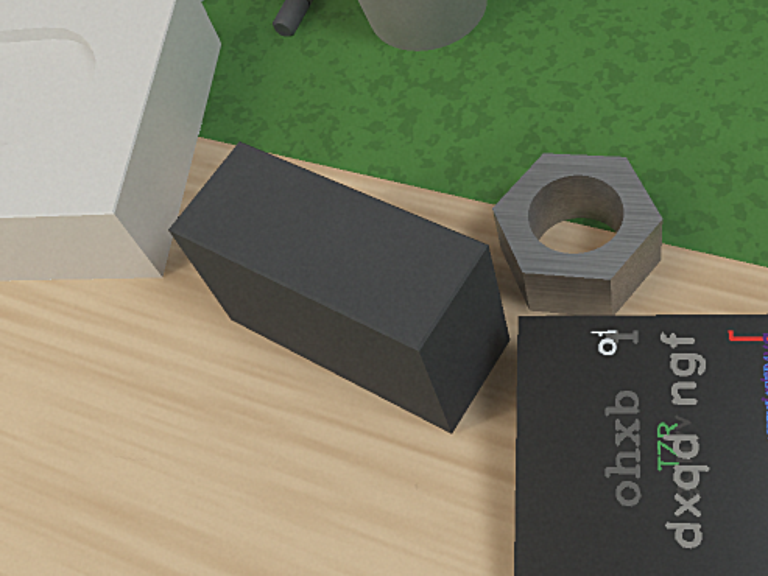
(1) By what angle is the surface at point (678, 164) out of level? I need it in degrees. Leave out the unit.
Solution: 0
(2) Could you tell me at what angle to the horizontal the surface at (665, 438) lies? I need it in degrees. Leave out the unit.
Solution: 15
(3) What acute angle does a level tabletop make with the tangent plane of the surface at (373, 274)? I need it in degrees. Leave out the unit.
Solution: 0
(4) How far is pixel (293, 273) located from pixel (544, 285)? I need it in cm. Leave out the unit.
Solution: 7
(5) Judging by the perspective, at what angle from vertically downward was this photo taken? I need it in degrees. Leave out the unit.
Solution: 33
